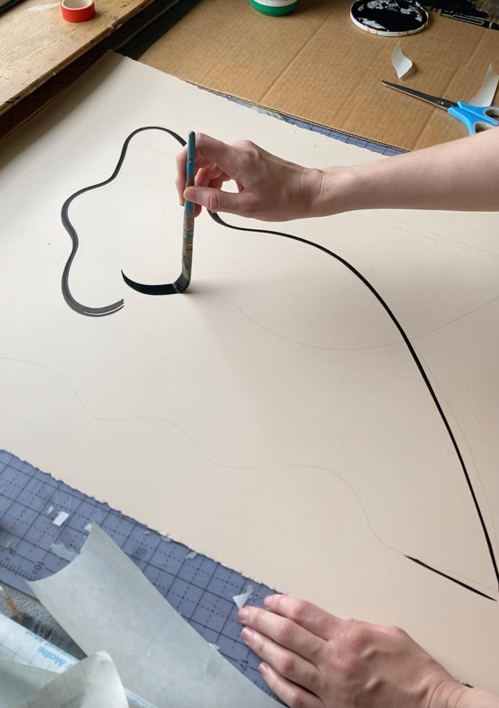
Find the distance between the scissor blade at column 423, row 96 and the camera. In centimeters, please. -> Approximately 125.3cm
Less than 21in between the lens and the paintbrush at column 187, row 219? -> No
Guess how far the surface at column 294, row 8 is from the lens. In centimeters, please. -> Approximately 140.5cm
